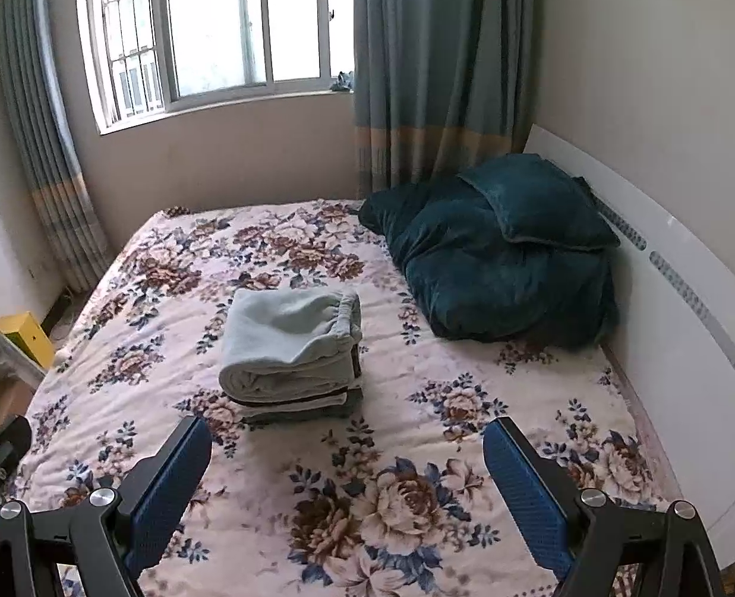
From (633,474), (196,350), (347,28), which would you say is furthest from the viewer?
(347,28)

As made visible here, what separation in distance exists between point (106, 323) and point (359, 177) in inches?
50.28

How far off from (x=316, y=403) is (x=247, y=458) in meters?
0.197

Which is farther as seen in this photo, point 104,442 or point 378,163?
point 378,163

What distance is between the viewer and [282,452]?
729 mm

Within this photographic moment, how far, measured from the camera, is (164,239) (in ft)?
4.603

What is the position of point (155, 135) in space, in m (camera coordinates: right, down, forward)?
(-1.021, -0.823, 1.465)

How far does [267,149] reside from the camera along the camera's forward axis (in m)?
1.600

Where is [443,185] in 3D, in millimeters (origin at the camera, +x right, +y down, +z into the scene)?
(299, -441, 1371)

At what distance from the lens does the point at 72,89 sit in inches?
47.80

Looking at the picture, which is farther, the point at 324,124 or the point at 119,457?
the point at 324,124

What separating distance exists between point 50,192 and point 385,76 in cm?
184.9

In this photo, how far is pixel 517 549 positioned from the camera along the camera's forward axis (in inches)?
21.71

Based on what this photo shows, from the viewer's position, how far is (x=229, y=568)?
20.19 inches

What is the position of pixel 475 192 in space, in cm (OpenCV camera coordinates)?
(38.6, -37.9, 123.2)

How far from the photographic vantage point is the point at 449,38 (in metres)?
1.314

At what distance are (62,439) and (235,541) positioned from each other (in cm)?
57.6

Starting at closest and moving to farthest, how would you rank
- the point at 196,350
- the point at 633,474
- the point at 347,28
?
the point at 633,474
the point at 196,350
the point at 347,28

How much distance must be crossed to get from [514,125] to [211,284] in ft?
5.044

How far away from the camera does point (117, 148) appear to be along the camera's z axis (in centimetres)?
146.7

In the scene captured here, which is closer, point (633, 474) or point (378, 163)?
point (633, 474)

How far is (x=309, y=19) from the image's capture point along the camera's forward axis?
1.383 metres

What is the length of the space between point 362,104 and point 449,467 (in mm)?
1453
